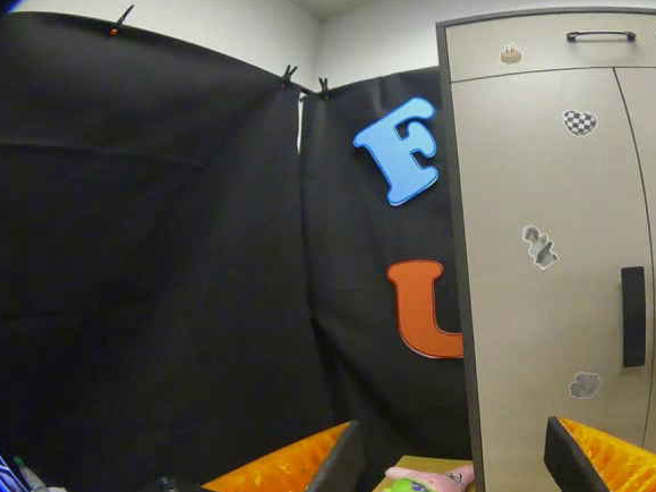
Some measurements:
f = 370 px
Operator: How far does the shoe cabinet seen at column 531, row 196 lie from the point of view of this shot? Use cm. Leave out the unit.
Robot: 40.0
Operator: Let me know the depth of point column 504, row 0. Use cm. Leave out the unit.
Robot: 117.4
Operator: Quick sanity check: point column 222, row 158 more than 40 cm out from the camera? Return a boolean.
Robot: true
Operator: what depth is point column 339, row 218 at
Use cm. Leave out the unit.
Robot: 109.0
Operator: How far away does point column 188, row 281 sit from the point where this was shot? Use cm. Leave out the unit.
Robot: 83.7
Operator: Depth-wise, point column 412, row 128 or point column 509, row 57: which comes first?
Robot: point column 509, row 57
